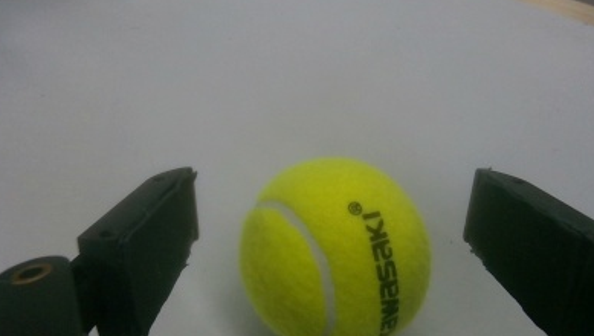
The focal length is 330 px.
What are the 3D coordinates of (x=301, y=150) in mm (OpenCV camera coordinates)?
(3, -10, 194)

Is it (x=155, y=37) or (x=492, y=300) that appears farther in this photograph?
(x=155, y=37)

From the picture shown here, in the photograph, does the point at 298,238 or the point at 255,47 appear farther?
the point at 255,47

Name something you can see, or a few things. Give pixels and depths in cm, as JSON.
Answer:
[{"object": "ball", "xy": [336, 252], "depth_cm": 9.5}]

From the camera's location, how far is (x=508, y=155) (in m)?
0.196

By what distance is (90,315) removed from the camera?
0.202 ft

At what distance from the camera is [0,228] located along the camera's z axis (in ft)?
0.527

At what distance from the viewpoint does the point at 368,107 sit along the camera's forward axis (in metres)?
0.217

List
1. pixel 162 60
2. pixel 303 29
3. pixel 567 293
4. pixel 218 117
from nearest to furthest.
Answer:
pixel 567 293 < pixel 218 117 < pixel 162 60 < pixel 303 29

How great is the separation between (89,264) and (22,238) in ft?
0.436

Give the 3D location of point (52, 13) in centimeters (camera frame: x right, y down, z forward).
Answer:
(-20.1, -12.8, 27.0)

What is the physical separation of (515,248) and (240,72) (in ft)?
0.658

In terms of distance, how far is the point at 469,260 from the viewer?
0.516 ft

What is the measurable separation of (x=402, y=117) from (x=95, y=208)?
7.22 inches

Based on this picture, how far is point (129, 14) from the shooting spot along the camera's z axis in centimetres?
27.3

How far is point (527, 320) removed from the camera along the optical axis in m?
0.142

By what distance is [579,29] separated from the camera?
280 millimetres

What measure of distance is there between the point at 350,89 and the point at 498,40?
143 mm
